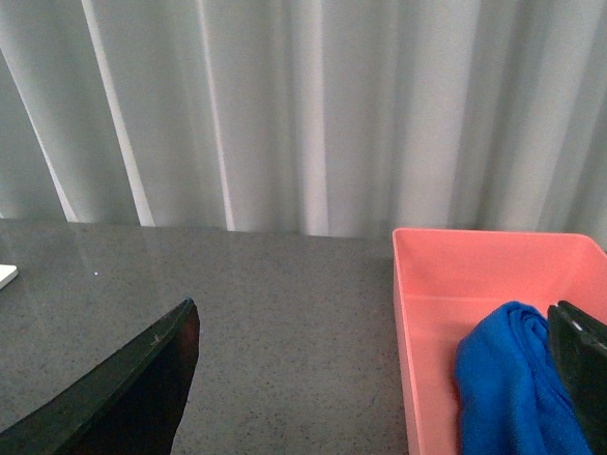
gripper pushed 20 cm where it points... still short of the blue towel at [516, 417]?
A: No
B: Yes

A

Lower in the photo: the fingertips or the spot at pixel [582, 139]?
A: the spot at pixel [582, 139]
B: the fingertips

B

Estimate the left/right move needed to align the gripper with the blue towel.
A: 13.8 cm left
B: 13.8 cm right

B

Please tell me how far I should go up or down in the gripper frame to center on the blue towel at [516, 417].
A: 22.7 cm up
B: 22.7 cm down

B

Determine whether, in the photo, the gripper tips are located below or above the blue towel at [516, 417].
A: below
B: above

B

